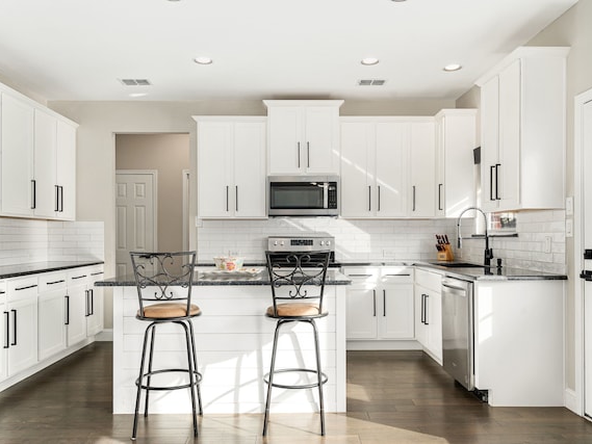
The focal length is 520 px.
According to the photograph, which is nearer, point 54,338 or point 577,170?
point 577,170

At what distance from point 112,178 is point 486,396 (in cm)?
445

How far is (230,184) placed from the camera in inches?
215

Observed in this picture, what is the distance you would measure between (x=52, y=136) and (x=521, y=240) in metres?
4.50

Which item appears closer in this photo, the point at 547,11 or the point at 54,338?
the point at 547,11

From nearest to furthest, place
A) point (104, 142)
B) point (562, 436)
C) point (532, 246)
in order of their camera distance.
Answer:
point (562, 436), point (532, 246), point (104, 142)

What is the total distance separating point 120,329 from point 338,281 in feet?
4.80

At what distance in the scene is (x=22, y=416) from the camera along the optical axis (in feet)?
11.1

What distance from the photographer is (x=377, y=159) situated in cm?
554

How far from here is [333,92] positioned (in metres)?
5.48

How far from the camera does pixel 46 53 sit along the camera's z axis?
431cm

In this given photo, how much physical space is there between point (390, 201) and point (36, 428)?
3.83 metres

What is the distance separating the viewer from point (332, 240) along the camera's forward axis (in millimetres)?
5696

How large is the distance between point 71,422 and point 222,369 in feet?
3.26

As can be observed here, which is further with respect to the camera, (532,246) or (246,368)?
(532,246)

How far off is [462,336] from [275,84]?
3000 mm

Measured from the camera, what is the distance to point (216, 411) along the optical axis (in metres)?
3.39

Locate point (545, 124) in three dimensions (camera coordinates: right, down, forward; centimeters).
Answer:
(173, -68, 358)

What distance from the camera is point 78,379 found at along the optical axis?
14.0 ft

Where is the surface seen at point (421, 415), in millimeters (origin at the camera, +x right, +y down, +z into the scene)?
(825, 1268, 3386)

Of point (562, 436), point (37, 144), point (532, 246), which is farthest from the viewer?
point (37, 144)

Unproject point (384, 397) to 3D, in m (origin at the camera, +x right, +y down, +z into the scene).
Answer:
(0.64, 1.28, 3.75)

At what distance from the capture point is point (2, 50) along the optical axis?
13.9ft
